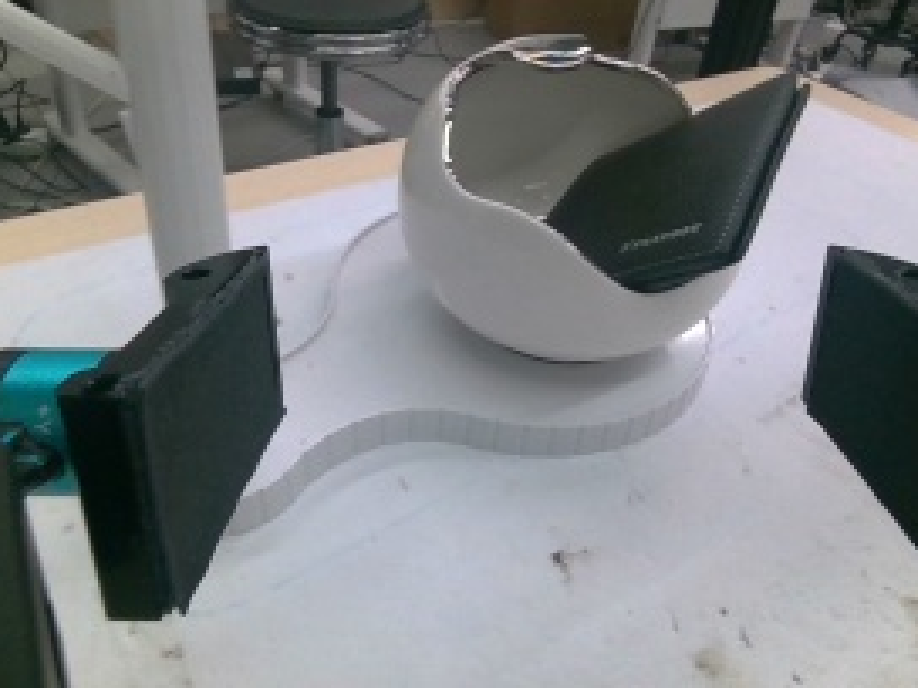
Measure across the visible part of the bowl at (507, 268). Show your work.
True size ≈ 12.1 cm
Opposite edges: (507, 41), (601, 358)
Size in pixels = sqrt((601 - 507)^2 + (358 - 41)^2) = 331 px
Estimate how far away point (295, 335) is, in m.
0.295
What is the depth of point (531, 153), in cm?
33.8
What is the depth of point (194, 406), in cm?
7.7
